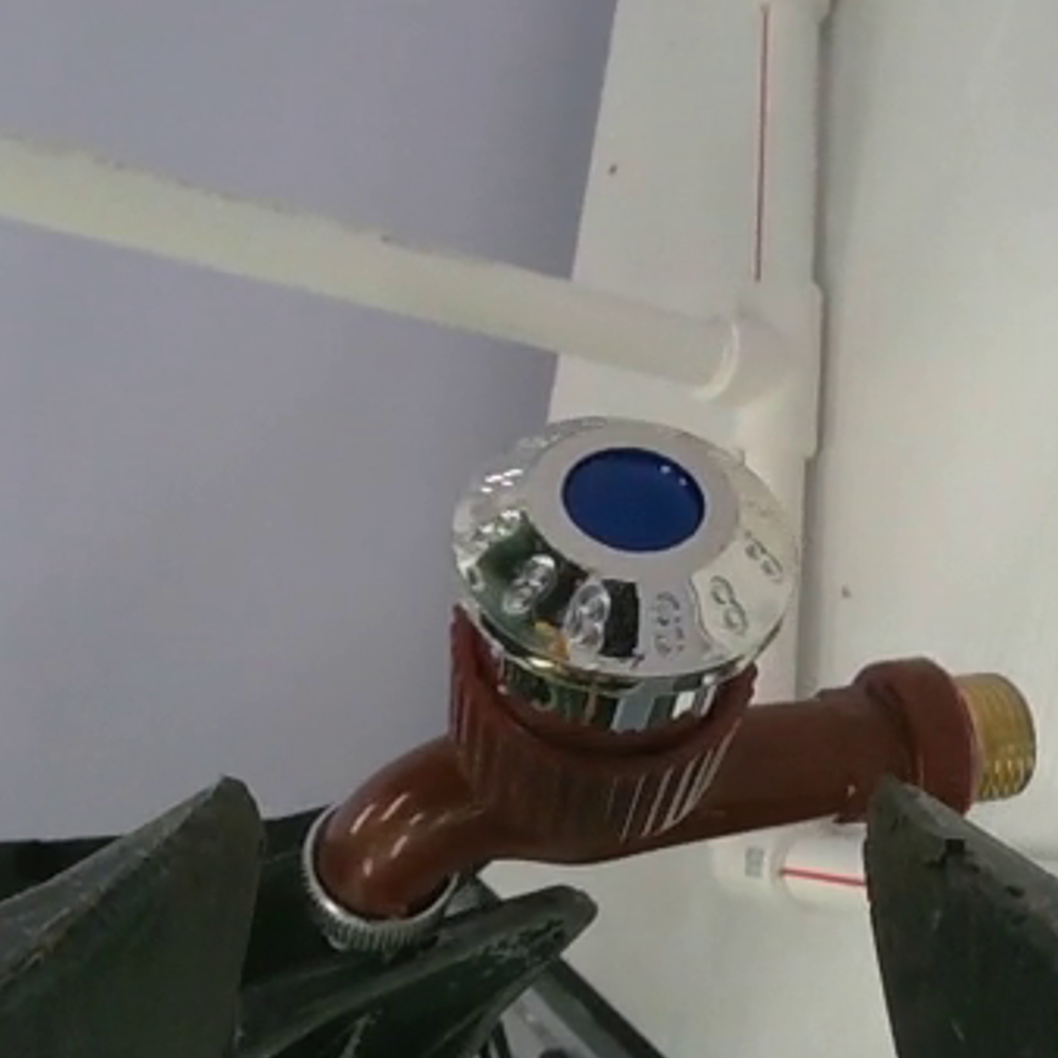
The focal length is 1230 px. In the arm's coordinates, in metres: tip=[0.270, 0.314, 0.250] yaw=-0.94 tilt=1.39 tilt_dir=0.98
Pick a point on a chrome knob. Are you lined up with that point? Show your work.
Chrome knob: pixel (627, 555)
Where the gripper would land, going straight down: (654, 820)
Gap right in the image ≈ 0.027 m (measured in the arm's xy plane; from this camera angle, the point appears left of the landing spot)
Gap up in the image ≈ 0.023 m
Image right, in the arm's axes = (cos(yaw), sin(yaw)) = (cos(-0.94), sin(-0.94)) = (0.590, -0.808)
Image up, in the arm's axes = (-sin(yaw), cos(yaw)) = (0.808, 0.590)
Move = gap right · image right + gap up · image up = 0.027 · (0.590, -0.808) + 0.023 · (0.808, 0.590) = (0.035, -0.008) m
Target = tip + move = (0.270, 0.314) + (0.035, -0.008) = (0.305, 0.306) m
Length of the move = √(0.035² + (-0.008)²) = 0.036 m
Lined up (within 0.02 m)? 0.036 ≥ 0.02, so no
